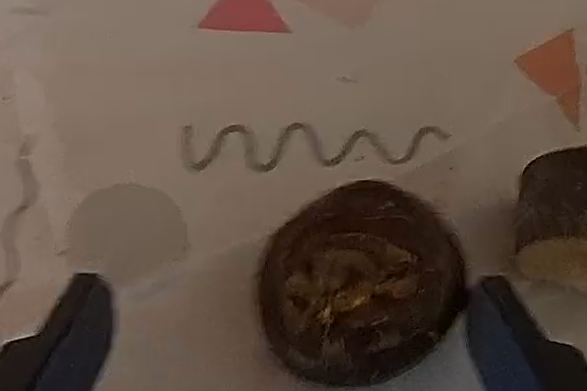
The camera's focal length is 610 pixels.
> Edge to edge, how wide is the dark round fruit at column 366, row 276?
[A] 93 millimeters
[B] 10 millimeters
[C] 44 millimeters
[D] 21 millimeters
[C]
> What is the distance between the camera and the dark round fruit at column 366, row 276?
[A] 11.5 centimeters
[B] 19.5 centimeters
[A]
